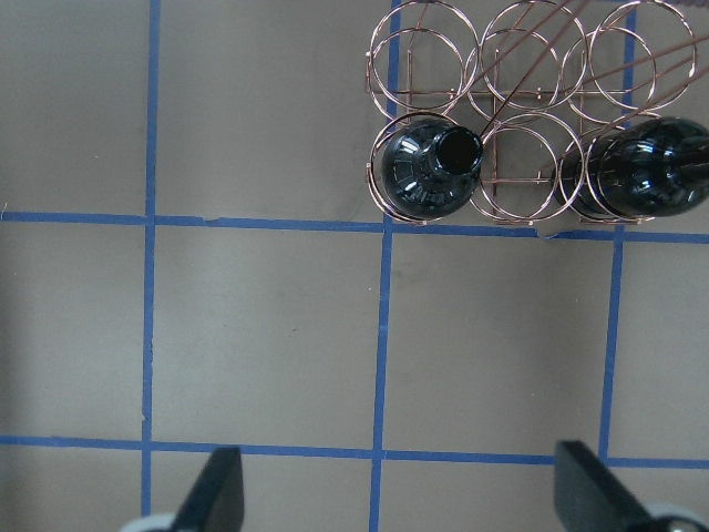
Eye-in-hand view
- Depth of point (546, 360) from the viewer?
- I'd estimate 53.5 cm.
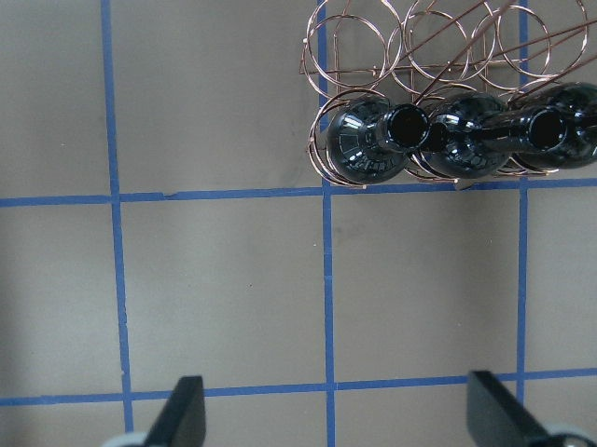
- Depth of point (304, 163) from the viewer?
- I'd estimate 50.5 cm.
